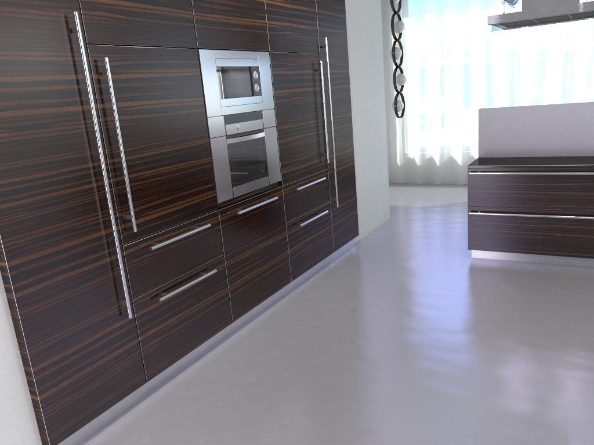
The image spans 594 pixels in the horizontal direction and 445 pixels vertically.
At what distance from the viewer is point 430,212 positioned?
643cm

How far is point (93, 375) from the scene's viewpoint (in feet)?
8.38

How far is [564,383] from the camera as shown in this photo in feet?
8.83

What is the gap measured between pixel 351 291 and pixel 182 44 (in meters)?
2.26

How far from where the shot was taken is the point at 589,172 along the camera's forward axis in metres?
3.96

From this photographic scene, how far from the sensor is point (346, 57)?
192 inches

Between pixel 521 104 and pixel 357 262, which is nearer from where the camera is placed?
pixel 357 262

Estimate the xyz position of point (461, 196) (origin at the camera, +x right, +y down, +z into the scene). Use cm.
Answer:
(228, -36, 713)

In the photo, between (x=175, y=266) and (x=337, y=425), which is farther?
(x=175, y=266)

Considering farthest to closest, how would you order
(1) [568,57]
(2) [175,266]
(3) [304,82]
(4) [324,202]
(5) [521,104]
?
(5) [521,104]
(1) [568,57]
(4) [324,202]
(3) [304,82]
(2) [175,266]

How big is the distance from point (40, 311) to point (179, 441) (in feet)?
2.97

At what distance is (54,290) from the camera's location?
2.34 m

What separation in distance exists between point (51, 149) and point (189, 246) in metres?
1.05

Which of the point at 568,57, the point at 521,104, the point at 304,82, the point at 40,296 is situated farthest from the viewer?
the point at 521,104

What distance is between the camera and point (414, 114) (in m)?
7.99

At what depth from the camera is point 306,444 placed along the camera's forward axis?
2.40m

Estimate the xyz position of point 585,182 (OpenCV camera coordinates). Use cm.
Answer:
(226, -31, 403)

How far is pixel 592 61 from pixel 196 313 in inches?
245

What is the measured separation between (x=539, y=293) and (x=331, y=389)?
75.4 inches

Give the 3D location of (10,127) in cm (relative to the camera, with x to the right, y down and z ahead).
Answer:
(-119, -39, 213)

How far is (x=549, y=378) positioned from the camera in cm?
274

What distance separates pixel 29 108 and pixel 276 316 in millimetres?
2238

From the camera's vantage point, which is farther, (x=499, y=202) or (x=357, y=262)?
(x=357, y=262)
